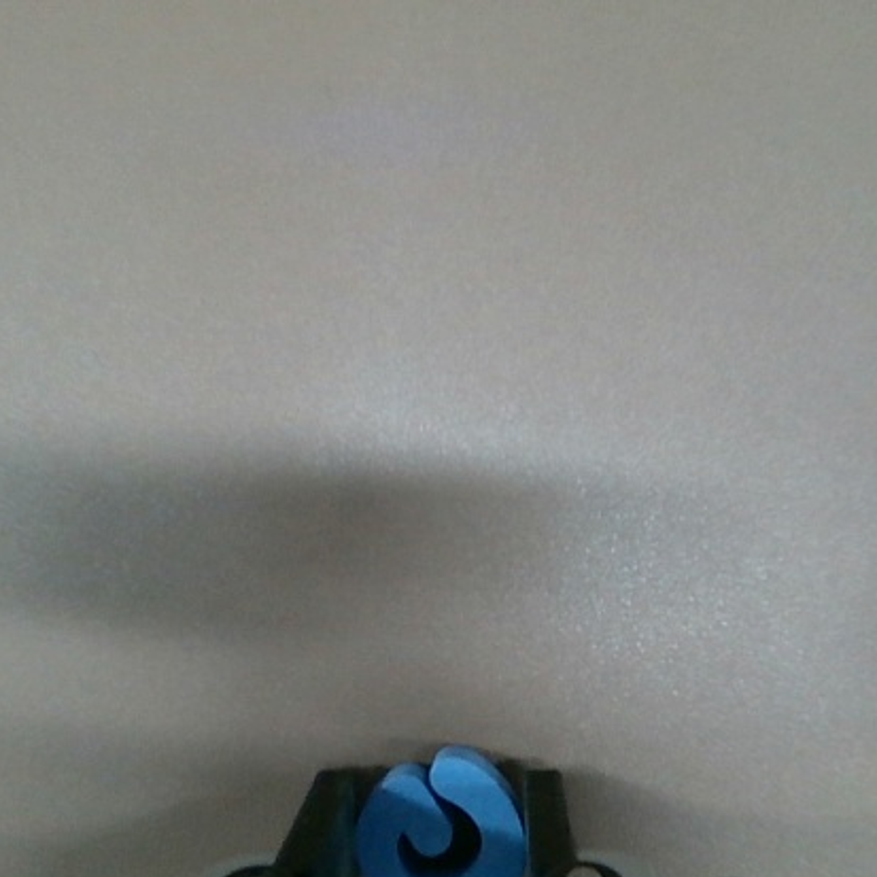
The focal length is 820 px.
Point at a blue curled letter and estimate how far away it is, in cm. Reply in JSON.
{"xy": [438, 829], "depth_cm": 14.9}
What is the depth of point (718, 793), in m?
0.16
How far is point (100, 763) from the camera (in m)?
0.15
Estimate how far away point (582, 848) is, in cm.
15.9
